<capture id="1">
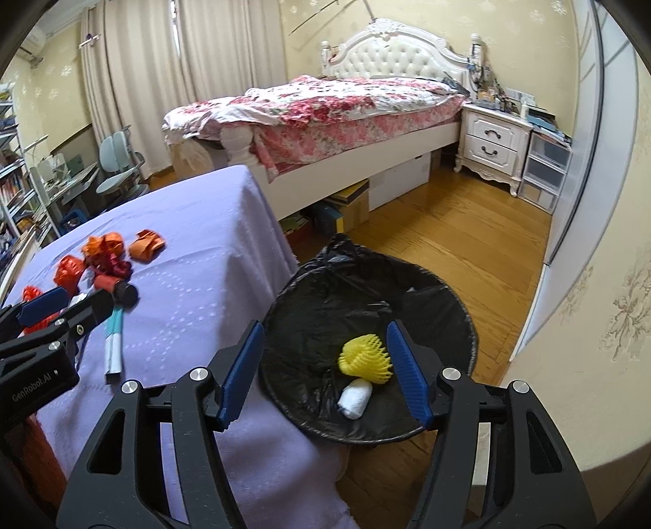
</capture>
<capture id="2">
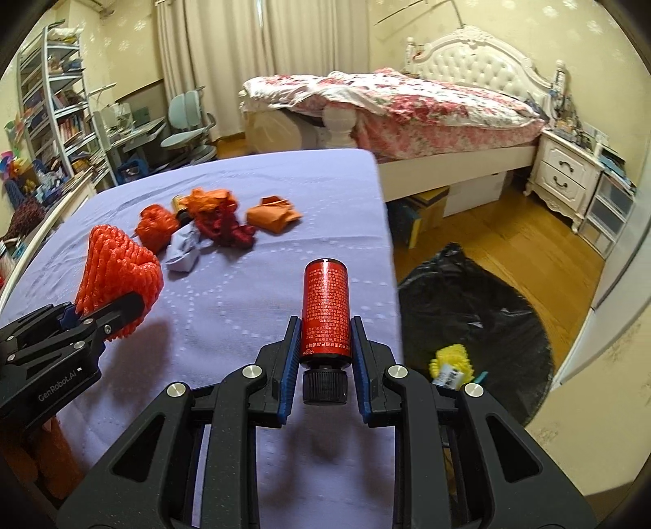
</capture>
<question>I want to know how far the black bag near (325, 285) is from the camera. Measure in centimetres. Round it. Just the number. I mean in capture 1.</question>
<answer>38</answer>
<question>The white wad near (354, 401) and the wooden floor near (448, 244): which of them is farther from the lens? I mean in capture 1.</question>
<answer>wooden floor</answer>
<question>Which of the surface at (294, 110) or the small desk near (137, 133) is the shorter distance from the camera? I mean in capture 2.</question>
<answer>surface at (294, 110)</answer>
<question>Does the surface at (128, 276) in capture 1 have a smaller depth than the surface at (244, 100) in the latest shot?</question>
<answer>Yes</answer>
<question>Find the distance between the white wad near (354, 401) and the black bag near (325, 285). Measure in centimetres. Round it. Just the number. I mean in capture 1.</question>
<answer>18</answer>
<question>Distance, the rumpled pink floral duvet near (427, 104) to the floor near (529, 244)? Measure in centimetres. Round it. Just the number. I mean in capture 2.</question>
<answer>96</answer>
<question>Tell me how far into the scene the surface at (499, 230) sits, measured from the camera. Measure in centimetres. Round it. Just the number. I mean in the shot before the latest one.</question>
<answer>113</answer>
